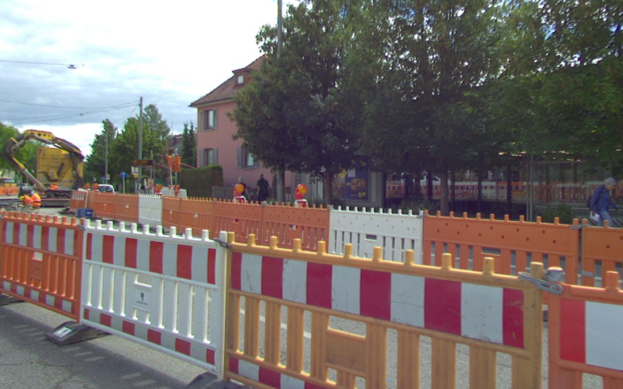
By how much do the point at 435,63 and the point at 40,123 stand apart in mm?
24809

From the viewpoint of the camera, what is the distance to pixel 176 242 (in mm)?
11897

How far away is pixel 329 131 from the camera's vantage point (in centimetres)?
2023

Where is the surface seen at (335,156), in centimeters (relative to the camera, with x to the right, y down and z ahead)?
(100, -152, 2043)

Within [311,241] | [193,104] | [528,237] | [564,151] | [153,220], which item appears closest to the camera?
[528,237]

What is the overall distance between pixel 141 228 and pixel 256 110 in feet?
22.6

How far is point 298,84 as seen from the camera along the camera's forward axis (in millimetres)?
19349

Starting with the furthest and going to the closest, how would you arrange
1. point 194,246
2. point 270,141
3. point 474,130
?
point 270,141
point 474,130
point 194,246

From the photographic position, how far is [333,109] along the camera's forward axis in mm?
19360

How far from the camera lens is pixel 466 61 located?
14857mm

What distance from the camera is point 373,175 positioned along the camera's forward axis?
85.8ft

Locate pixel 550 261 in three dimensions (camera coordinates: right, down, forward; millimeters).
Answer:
(4671, 1263, 9587)

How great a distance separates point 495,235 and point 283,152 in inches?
599

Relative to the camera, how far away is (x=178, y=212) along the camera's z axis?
45.7 ft

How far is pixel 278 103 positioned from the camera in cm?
1997

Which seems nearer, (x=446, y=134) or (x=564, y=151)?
(x=564, y=151)

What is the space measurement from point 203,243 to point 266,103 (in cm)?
1115

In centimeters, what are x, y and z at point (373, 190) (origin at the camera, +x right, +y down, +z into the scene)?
(329, -22, 2616)

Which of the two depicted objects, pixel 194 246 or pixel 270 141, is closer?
pixel 194 246

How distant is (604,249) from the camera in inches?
203

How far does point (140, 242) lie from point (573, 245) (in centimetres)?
956

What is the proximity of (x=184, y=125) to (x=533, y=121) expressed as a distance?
200 ft

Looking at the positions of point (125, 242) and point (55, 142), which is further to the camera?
point (55, 142)
